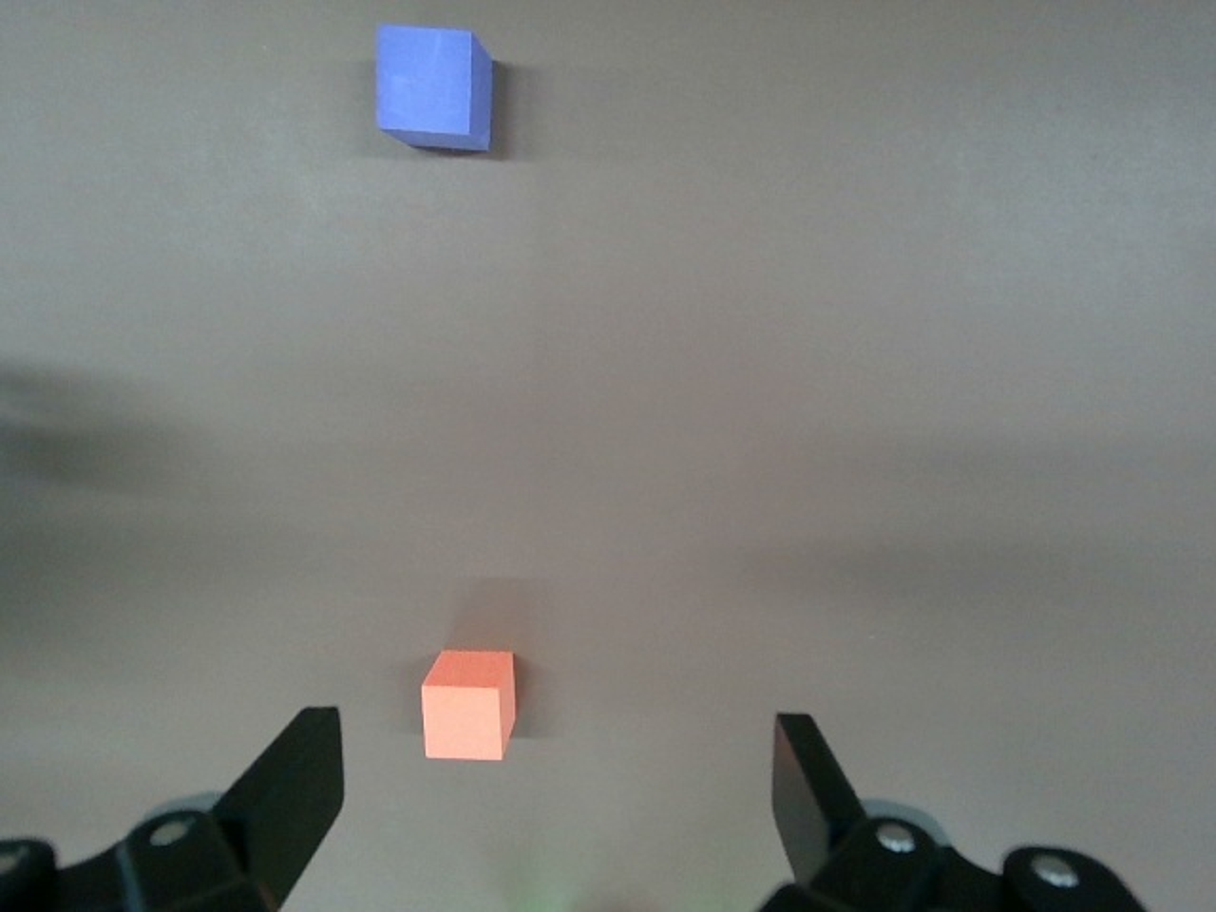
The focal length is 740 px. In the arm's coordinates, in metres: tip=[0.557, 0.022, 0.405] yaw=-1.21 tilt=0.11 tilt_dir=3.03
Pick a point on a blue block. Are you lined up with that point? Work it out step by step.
Blue block: at (432, 71)
Going straight down, the gripper lands at: (620, 423)
Gap right in the image ≈ -0.110 m
Gap up in the image ≈ 0.232 m
Image right, in the arm's axes = (cos(yaw), sin(yaw)) = (cos(-1.21), sin(-1.21)) = (0.353, -0.936)
Image up, in the arm's axes = (-sin(yaw), cos(yaw)) = (0.936, 0.353)
Move = gap right · image right + gap up · image up = -0.110 · (0.353, -0.936) + 0.232 · (0.936, 0.353) = (0.178, 0.185) m
Target = tip + move = (0.557, 0.022) + (0.178, 0.185) = (0.735, 0.207) m
Distance to move = √(0.178² + 0.185²) = 0.257 m
Lined up (within 0.02 m)? 0.257 ≥ 0.02, so no
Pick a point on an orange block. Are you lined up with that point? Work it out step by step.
Orange block: at (470, 684)
Going straight down, the gripper lands at: (620, 423)
Gap right in the image ≈ -0.115 m
Gap up in the image ≈ -0.195 m
Image right, in the arm's axes = (cos(yaw), sin(yaw)) = (cos(-1.21), sin(-1.21)) = (0.353, -0.936)
Image up, in the arm's axes = (-sin(yaw), cos(yaw)) = (0.936, 0.353)
Move = gap right · image right + gap up · image up = -0.115 · (0.353, -0.936) + (-0.195) · (0.936, 0.353) = (-0.223, 0.039) m
Target = tip + move = (0.557, 0.022) + (-0.223, 0.039) = (0.334, 0.061) m
Distance to move = √((-0.223)² + 0.039²) = 0.226 m
Lined up (within 0.02 m)? 0.226 ≥ 0.02, so no
